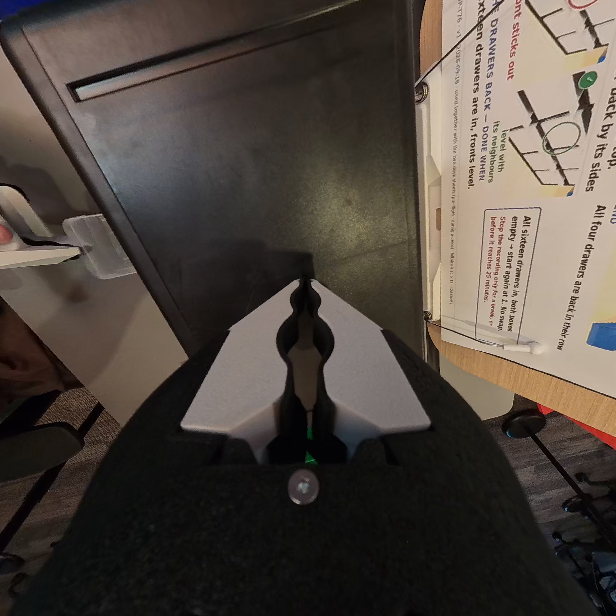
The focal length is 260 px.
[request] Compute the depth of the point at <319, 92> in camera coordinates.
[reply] 113 mm
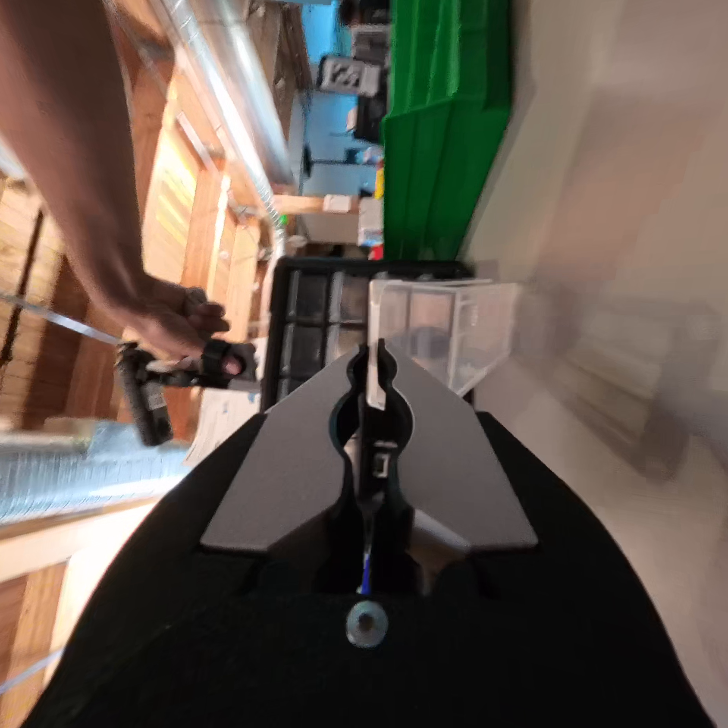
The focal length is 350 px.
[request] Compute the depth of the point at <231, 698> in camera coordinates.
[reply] 41 mm
